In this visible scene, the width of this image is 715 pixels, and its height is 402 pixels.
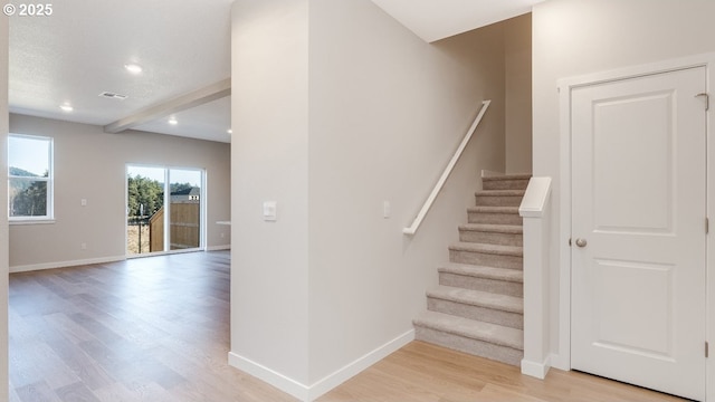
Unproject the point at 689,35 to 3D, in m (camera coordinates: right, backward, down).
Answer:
(1.94, -2.06, -0.97)

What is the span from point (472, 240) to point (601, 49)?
1.97 metres

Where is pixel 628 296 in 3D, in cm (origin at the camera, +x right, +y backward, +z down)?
(172, -225, 61)

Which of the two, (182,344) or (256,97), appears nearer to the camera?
(256,97)

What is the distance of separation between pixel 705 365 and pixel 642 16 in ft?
6.92

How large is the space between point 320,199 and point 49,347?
104 inches

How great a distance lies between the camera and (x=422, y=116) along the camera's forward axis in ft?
10.4

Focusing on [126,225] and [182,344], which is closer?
[182,344]

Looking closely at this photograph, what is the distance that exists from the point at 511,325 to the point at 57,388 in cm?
316

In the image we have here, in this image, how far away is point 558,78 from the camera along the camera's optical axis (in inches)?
97.6

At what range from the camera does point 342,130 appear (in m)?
2.34

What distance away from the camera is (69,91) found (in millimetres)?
4613

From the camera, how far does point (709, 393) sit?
2.01 m

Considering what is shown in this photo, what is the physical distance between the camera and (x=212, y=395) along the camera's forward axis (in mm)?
2154

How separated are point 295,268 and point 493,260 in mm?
1971

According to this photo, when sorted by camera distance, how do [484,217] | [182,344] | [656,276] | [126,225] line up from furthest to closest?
[126,225]
[484,217]
[182,344]
[656,276]

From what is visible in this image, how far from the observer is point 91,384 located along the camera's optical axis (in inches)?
90.7

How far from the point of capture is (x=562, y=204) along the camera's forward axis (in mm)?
2465

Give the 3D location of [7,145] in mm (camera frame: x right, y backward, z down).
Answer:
(-773, -782, -122)

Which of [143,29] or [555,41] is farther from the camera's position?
[143,29]

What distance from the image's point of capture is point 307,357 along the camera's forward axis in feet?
6.89

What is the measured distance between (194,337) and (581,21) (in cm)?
385

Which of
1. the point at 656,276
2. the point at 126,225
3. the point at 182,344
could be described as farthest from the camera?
the point at 126,225
